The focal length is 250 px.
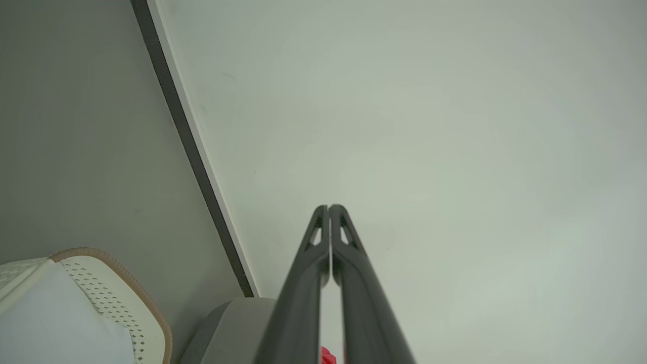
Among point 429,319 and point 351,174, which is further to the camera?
point 429,319

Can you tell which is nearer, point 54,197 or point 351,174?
point 54,197

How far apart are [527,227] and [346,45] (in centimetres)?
78.8

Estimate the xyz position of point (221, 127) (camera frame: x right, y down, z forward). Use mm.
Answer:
(-297, -191, 707)

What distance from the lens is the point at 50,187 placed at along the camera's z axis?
393 millimetres

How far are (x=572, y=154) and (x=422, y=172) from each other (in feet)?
1.345

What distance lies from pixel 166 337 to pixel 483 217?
889mm

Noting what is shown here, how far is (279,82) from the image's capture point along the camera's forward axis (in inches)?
25.12

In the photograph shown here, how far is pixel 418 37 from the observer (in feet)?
1.860

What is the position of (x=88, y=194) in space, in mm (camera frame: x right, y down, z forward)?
(-459, 3, 457)

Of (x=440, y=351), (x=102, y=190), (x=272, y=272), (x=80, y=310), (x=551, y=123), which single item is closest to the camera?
(x=80, y=310)

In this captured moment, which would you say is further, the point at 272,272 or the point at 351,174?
the point at 272,272

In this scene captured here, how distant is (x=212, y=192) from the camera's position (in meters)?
0.804

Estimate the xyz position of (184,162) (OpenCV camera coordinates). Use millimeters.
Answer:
(-425, -96, 741)

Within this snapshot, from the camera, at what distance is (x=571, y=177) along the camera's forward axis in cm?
68.1

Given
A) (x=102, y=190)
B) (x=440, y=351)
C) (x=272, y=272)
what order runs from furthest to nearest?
1. (x=440, y=351)
2. (x=272, y=272)
3. (x=102, y=190)

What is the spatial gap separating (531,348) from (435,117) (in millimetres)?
1182

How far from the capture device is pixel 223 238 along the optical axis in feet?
2.951

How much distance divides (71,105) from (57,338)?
1.314 feet

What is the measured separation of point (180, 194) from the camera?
0.712m

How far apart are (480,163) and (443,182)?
0.366 ft

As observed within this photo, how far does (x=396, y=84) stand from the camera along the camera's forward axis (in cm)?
61.9

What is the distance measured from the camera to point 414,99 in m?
0.633
